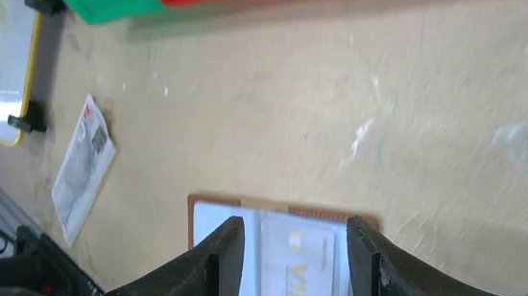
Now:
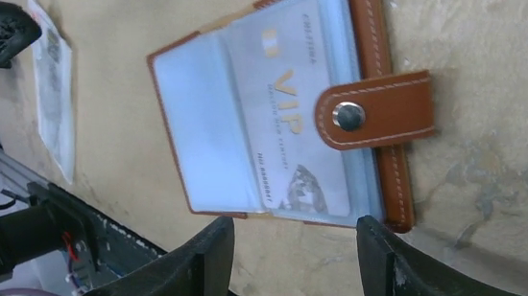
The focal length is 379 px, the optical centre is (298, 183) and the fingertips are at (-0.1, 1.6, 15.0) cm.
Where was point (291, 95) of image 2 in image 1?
[302, 281]
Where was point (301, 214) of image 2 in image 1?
out of view
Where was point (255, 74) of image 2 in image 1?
[278, 254]
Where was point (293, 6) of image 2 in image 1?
[317, 228]
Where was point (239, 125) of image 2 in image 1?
[255, 280]
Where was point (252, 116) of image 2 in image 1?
[268, 279]
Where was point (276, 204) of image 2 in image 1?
out of view
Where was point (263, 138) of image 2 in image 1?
out of view
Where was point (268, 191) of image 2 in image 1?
out of view
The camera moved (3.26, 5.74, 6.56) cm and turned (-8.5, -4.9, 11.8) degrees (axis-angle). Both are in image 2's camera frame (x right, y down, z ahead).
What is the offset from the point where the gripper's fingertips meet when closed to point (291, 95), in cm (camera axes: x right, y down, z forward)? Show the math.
Same point in image 1: (302, 281)
Lens distortion: small
Corrected for the turn = (302, 281) rotated by (8.5, 4.9, -11.8) degrees = (348, 218)
Parallax in y = 218 - 95 = 123 px
Pixels from centre = 218 - 183 = 35 px
Depth = (focal length * move down - pixels from centre * move ahead) / parallax = (379 * 5.74 - 35 * 6.56) / 123 = (2175.46 - 229.6) / 123 = 1945.86 / 123 = 15.8 cm
Right of the camera = (x - centre x) * depth / focal length = (291 - 298) * 15.8 / 379 = -0.3 cm
Down from the camera = (y - centre y) * depth / focal length = (95 - 183) * 15.8 / 379 = -3.7 cm
From the fingertips = (right, down, depth) - fingertips = (-0.3, -3.7, 15.8) - (-0.1, 1.6, 15.0) = (-0.2, -5.3, 0.8) cm
Would closing now pinch that exact spot? no
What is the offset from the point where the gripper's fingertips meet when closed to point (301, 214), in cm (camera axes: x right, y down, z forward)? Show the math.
Same point in image 1: out of view, so can't triangulate
Estimated depth ~ 17.6 cm
Right of the camera = (x - centre x) * depth / focal length = (301 - 298) * 17.6 / 379 = 0.1 cm
Down from the camera = (y - centre y) * depth / focal length = (214 - 183) * 17.6 / 379 = 1.4 cm
From the fingertips = (right, down, depth) - fingertips = (0.1, 1.4, 17.6) - (-0.1, 1.6, 15.0) = (0.2, -0.2, 2.6) cm
Would closing now pinch that exact spot? no
